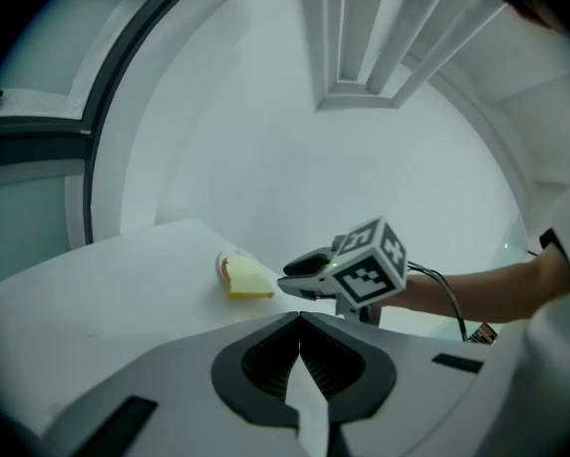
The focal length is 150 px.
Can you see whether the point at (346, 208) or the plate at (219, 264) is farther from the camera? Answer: The point at (346, 208).
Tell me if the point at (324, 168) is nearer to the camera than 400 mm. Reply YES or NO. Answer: NO.
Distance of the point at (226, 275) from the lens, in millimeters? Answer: Around 326 mm.
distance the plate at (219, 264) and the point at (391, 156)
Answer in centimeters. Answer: Around 126.8 cm.
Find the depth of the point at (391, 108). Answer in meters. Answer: Around 0.831 m.
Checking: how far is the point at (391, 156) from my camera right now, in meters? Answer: Around 0.912 m.
